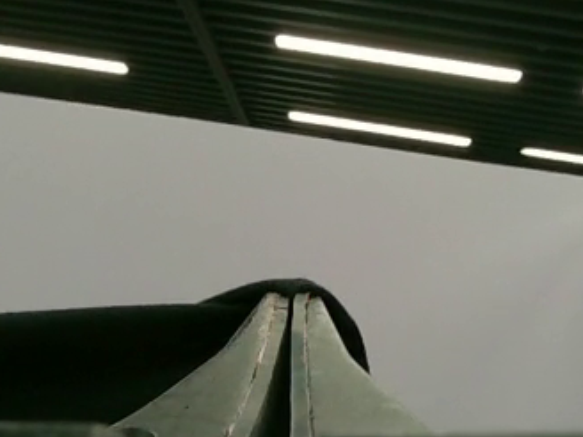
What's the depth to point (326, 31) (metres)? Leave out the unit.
3.283

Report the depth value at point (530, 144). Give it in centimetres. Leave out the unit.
400.0

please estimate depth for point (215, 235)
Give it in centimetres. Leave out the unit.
74.3

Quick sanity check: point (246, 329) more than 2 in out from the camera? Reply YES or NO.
YES

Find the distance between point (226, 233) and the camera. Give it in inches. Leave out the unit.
29.2

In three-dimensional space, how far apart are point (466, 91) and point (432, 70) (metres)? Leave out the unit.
0.249

